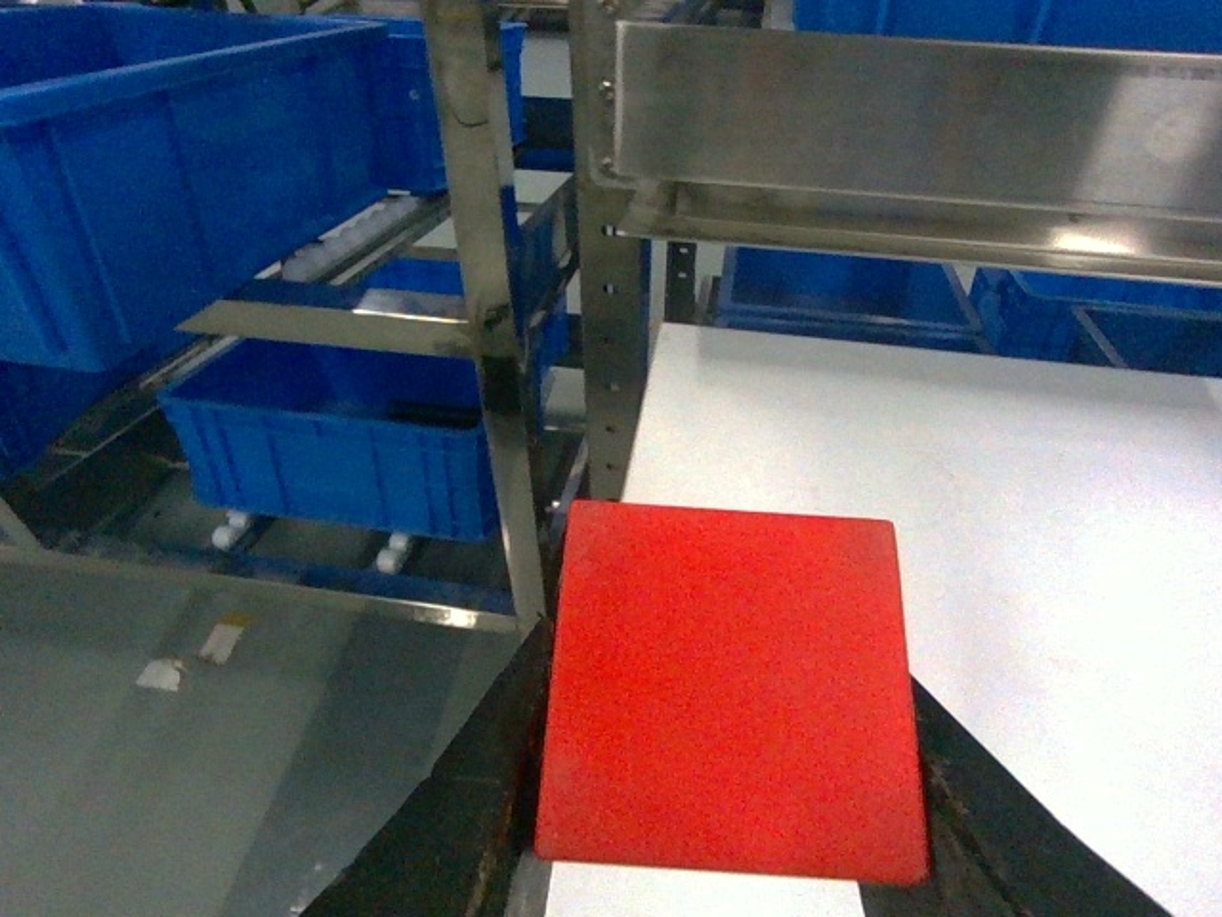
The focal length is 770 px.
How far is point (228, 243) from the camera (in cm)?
60.2
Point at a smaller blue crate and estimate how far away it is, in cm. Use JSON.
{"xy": [405, 104], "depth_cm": 82.1}
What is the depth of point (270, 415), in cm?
91.2
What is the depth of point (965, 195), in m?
0.378
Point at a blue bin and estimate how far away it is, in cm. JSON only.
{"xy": [180, 148], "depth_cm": 52.6}
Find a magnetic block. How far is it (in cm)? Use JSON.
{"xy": [732, 725], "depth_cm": 7.3}
